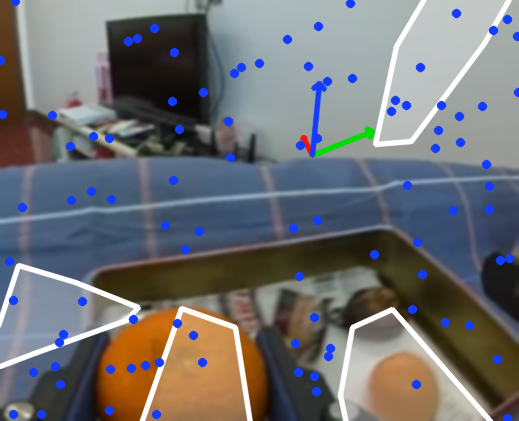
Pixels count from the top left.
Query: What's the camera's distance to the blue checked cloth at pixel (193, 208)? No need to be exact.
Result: around 27 cm
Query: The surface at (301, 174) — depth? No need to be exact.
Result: around 31 cm
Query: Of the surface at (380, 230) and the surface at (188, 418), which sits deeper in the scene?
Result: the surface at (380, 230)
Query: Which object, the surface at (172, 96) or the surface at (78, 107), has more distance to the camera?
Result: the surface at (78, 107)
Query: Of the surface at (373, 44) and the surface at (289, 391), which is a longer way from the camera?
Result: the surface at (373, 44)
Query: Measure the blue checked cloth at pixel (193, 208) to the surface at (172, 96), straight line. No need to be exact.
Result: around 147 cm
